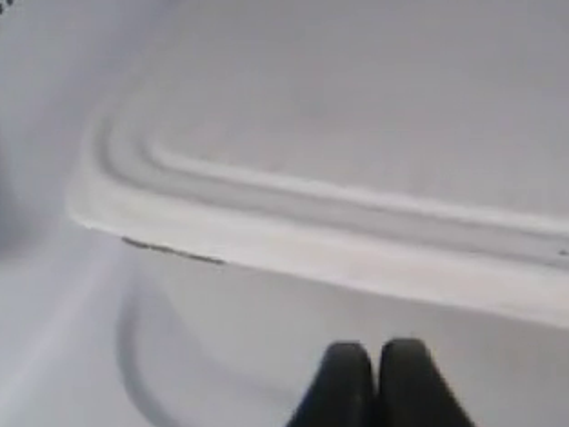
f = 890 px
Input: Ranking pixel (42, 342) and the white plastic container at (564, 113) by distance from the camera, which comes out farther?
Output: Pixel (42, 342) sits farther back.
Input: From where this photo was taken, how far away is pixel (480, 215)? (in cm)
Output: I'd say 15.5 cm.
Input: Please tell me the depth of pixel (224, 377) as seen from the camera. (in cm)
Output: 23.4 cm.
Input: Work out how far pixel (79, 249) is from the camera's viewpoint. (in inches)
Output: Around 10.7 in.
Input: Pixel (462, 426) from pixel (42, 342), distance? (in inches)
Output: About 7.3 in, straight-line.
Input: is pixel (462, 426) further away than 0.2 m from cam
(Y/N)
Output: N
